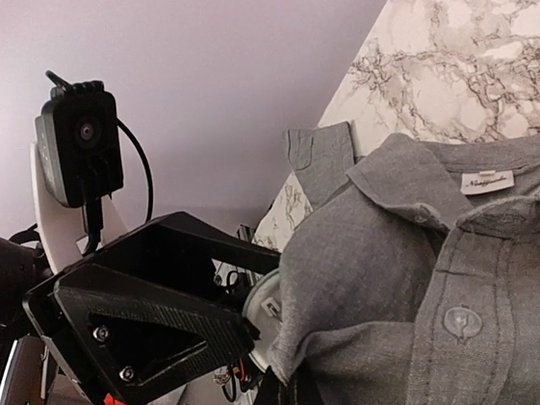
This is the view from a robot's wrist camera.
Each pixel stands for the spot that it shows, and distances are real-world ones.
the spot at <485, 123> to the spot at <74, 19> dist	21 in
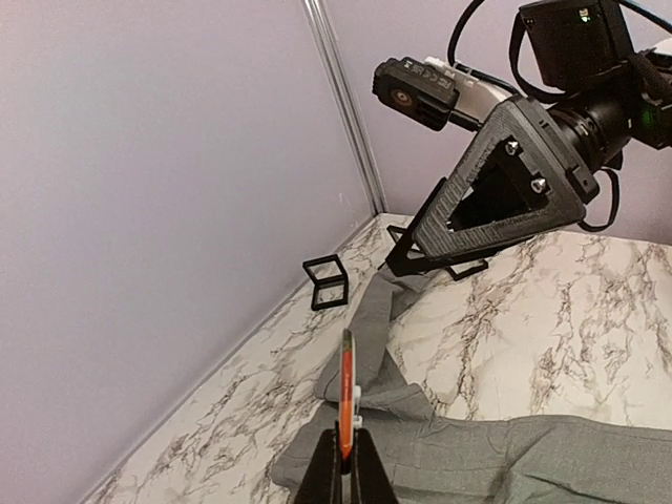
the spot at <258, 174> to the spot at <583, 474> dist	27 in
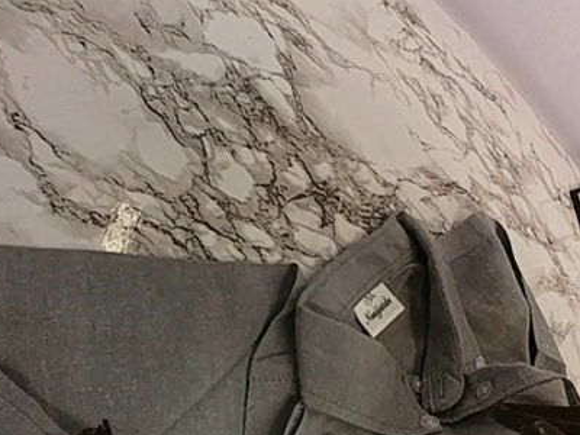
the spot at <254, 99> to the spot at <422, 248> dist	6 in
